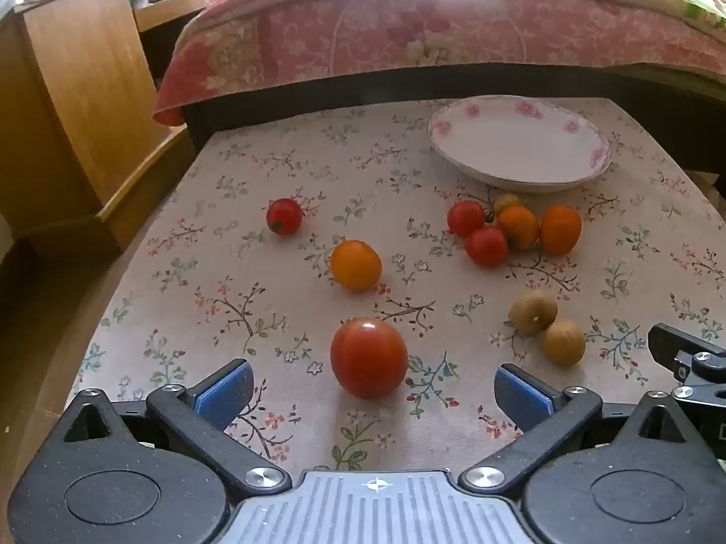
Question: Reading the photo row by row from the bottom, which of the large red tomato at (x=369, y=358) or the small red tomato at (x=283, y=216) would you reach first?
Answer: The large red tomato

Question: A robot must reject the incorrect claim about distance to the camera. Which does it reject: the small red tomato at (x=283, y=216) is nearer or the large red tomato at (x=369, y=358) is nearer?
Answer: The small red tomato is nearer

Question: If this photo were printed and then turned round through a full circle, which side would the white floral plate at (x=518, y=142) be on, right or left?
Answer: Right

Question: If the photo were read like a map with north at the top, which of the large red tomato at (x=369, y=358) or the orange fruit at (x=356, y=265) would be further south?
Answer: The large red tomato

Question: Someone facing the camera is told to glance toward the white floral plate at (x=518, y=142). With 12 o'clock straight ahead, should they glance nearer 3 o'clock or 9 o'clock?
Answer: 9 o'clock

